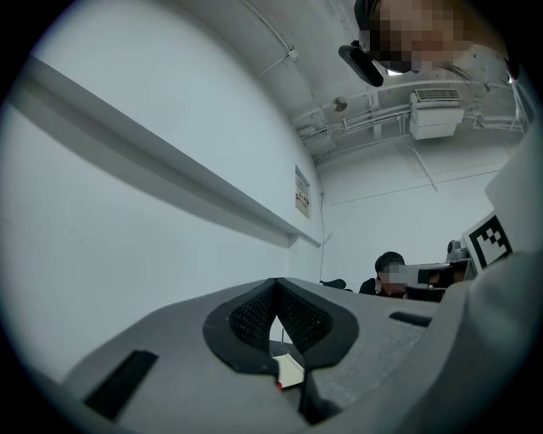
* **point [317, 221] depth (from camera):** 1743 mm
* **point [290, 215] distance from lens:** 1066 mm
* **measured depth of point [184, 162]:** 451 mm
* **point [181, 171] distance from viewpoint:** 510 mm
* **camera proximity point [222, 214] vs point [333, 205]:** Point [222, 214]
* **point [345, 191] camera range:** 1925 mm
